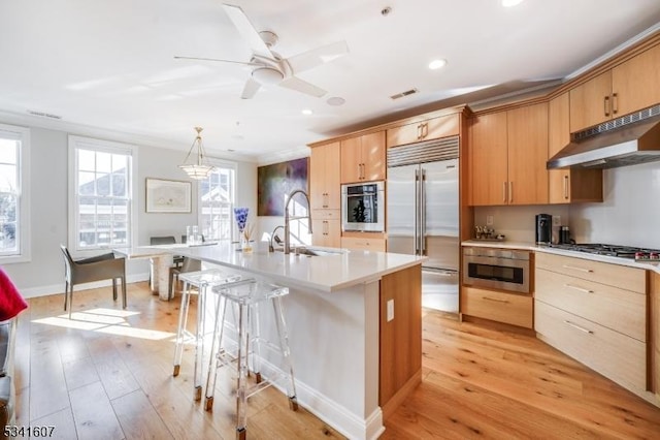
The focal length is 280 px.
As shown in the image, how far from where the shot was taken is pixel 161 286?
4090 mm

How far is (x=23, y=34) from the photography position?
2.18m

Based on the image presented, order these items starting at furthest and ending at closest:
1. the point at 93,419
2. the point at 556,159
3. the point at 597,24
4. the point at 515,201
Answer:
the point at 515,201, the point at 556,159, the point at 597,24, the point at 93,419

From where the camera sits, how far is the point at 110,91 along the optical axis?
319cm

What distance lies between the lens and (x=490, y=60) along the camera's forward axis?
2.54 m

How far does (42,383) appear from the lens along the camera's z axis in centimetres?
204

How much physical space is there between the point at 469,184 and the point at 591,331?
179 centimetres

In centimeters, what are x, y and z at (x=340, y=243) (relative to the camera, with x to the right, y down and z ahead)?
(17, 37, 443)

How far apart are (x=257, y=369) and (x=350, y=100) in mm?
3023

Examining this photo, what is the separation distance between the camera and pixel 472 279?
316 cm

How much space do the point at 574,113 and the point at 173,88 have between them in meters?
4.04

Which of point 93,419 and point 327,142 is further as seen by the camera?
point 327,142

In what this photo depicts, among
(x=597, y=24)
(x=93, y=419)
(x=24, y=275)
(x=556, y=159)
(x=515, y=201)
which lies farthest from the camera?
(x=24, y=275)

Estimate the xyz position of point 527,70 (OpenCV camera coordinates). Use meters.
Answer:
(1.92, -1.45, 2.72)

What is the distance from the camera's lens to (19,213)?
159 inches

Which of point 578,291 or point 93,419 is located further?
point 578,291

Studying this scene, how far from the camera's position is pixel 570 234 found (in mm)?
3021

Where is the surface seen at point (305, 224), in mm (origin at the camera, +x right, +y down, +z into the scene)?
(-507, 97, 5844)

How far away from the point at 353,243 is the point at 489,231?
182 cm

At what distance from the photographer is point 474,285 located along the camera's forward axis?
10.4 ft

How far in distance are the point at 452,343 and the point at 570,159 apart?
1.96 m

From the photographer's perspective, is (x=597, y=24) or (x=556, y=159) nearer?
(x=597, y=24)

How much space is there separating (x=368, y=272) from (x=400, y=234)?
231 centimetres
